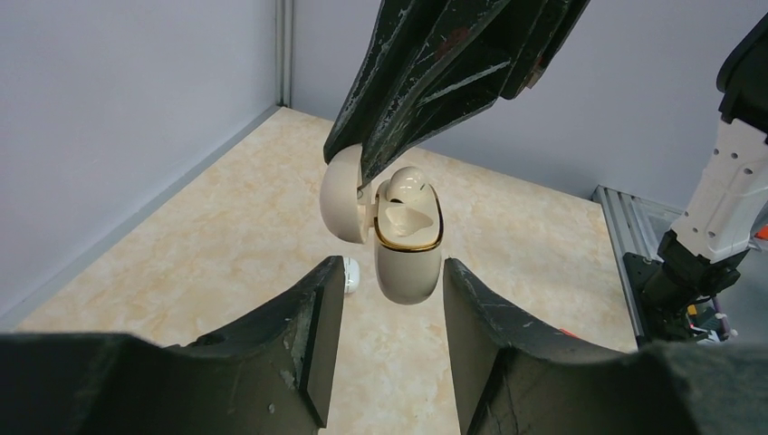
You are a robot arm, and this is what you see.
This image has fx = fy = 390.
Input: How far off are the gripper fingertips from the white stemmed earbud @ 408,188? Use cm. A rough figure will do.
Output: Roughly 3cm.
